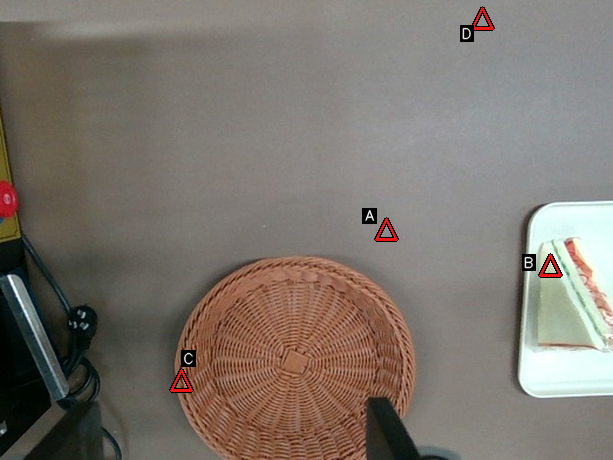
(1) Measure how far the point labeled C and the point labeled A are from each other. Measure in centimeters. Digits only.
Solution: 31.6
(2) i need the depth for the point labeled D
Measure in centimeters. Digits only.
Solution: 55.8
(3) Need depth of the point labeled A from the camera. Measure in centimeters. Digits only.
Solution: 58.4
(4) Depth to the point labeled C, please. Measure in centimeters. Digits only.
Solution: 53.8
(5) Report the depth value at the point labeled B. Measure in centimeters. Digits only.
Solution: 58.1
